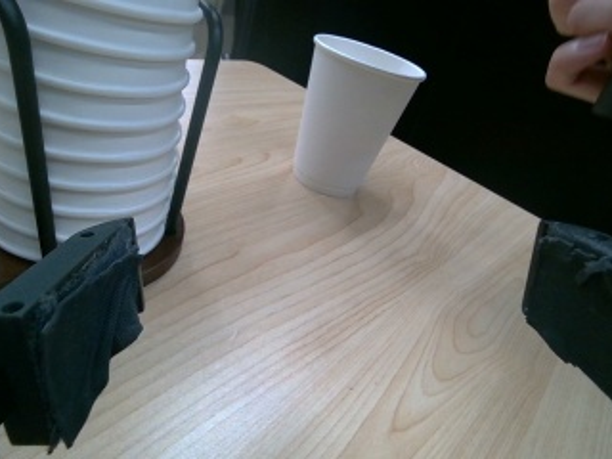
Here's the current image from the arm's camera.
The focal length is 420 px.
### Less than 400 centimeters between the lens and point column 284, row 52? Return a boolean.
True

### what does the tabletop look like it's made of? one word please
wood

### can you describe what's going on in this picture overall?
a white paper cup stands on a light wood-grain table, with a stack of white ribbed cups or lids in a dark rack on the left. two dark gripper fingers reach in from the left and right edges, and part of someone's hand shows at the top right. the background behind the table is mostly black.

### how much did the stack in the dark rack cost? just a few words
can't tell from the photo

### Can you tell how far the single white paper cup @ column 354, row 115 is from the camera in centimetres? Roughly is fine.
30

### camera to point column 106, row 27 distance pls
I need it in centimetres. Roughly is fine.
14

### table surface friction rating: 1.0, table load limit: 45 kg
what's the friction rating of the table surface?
the table surface's friction rating is 1.0.

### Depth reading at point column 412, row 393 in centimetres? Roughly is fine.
21

